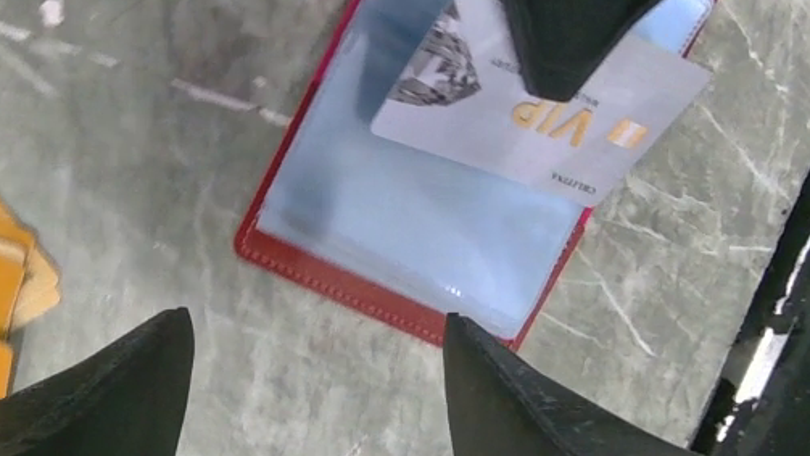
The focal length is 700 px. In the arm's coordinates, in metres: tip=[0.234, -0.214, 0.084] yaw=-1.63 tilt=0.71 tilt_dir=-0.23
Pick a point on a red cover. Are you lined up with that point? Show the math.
Red cover: pixel (263, 250)
Where the gripper would land, going straight down: (291, 258)
Error right in the picture ≈ -0.009 m
Error up in the picture ≈ 0.003 m
Picture right, in the arm's axes = (cos(yaw), sin(yaw)) = (cos(-1.63), sin(-1.63)) = (-0.059, -0.998)
Picture up, in the arm's axes = (-sin(yaw), cos(yaw)) = (0.998, -0.059)
Move = error right × picture right + error up × picture up = -0.009 × (-0.059, -0.998) + 0.003 × (0.998, -0.059) = (0.004, 0.009) m
New position = tip + move = (0.234, -0.214) + (0.004, 0.009) = (0.238, -0.205) m
Distance to move = √(0.004² + 0.009²) = 0.010 m
Lined up (within 0.02 m)? 0.010 < 0.02, so yes
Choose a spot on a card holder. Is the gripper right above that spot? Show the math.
Card holder: pixel (419, 239)
Where the gripper would land, going straight down: (291, 258)
Error right in the picture ≈ 0.041 m
Error up in the picture ≈ 0.006 m
Picture right, in the arm's axes = (cos(yaw), sin(yaw)) = (cos(-1.63), sin(-1.63)) = (-0.059, -0.998)
Picture up, in the arm's axes = (-sin(yaw), cos(yaw)) = (0.998, -0.059)
Move = error right × picture right + error up × picture up = 0.041 × (-0.059, -0.998) + 0.006 × (0.998, -0.059) = (0.004, -0.041) m
New position = tip + move = (0.234, -0.214) + (0.004, -0.041) = (0.238, -0.255) m
Distance to move = √(0.004² + (-0.041)²) = 0.041 m
Lined up (within 0.02 m)? 0.041 ≥ 0.02, so no
